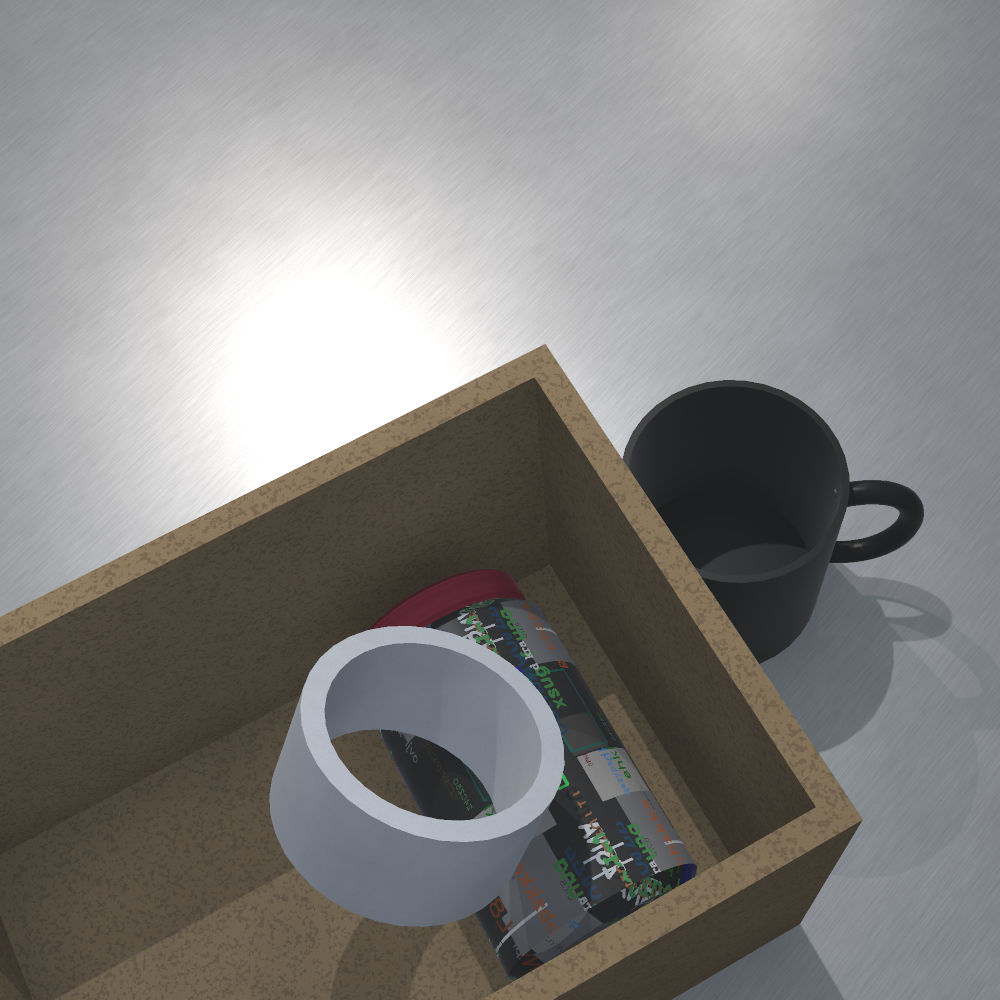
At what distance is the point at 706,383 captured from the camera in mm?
620

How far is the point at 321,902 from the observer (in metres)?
0.632

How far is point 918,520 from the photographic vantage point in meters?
0.627

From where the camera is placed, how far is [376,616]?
0.644 meters

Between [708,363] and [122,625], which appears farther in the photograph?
[708,363]

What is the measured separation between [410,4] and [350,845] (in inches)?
21.09

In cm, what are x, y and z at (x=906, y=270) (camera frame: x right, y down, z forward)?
(20.2, -11.4, 75.5)

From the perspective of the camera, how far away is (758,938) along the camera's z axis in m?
0.587

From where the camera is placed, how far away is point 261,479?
2.381ft

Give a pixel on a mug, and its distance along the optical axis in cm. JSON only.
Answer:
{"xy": [759, 501], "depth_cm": 70.0}

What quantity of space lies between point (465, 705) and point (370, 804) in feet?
0.274

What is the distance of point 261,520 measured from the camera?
530mm

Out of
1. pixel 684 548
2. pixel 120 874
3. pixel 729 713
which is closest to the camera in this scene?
pixel 729 713

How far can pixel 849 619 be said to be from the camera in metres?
0.676

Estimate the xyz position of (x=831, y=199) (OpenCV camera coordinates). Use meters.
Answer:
(0.170, -0.154, 0.776)

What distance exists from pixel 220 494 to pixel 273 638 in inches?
5.25

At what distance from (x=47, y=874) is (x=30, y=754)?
3.33 inches

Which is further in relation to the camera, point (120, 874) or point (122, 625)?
point (120, 874)
